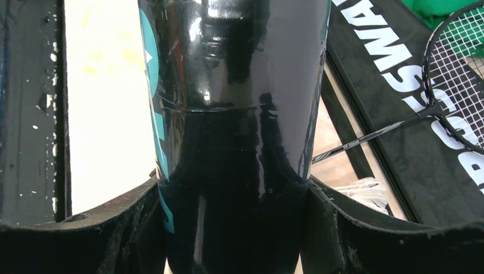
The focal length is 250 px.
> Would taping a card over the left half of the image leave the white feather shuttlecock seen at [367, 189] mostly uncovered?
yes
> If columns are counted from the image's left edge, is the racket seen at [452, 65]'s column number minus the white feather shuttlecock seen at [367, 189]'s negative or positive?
positive
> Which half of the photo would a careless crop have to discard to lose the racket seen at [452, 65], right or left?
right
